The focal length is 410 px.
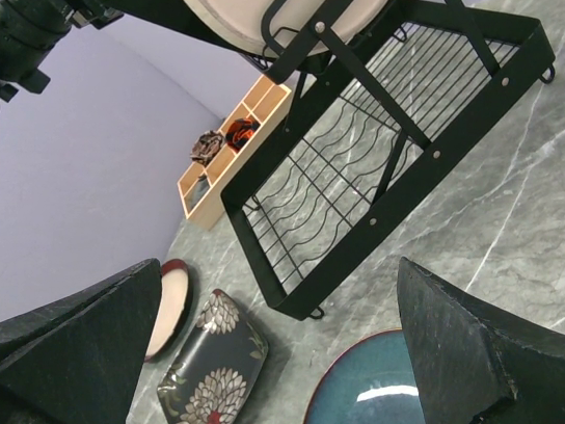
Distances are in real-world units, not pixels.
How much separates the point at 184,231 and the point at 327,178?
16.12 inches

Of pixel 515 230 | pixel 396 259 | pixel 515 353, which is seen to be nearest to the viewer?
pixel 515 353

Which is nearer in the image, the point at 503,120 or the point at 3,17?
the point at 3,17

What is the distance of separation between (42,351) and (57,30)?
34.3 centimetres

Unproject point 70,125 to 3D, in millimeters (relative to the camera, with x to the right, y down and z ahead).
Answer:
(-436, -178, 845)

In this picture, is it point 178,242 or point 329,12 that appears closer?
point 329,12

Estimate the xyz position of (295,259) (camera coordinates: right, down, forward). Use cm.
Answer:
(1.9, 6.7, 57.9)

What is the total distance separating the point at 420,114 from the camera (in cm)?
53.7

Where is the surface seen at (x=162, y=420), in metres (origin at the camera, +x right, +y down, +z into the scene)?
(-0.186, 0.323, 0.628)

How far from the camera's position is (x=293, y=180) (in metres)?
0.673

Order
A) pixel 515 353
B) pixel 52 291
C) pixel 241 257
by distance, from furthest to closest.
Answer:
pixel 52 291, pixel 241 257, pixel 515 353

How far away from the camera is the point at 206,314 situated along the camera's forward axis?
636 mm

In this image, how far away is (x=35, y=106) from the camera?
2.646 feet

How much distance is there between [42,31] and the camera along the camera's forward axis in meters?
0.335

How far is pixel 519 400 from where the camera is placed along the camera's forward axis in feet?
0.213

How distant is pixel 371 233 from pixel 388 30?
0.362 meters

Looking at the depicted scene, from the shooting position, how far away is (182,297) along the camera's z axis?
751 mm

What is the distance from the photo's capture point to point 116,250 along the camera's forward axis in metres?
0.883

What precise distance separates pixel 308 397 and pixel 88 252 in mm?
596

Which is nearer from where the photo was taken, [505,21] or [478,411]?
[478,411]

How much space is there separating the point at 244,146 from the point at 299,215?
0.717ft

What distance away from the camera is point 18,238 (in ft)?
2.520

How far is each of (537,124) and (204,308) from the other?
0.513 m
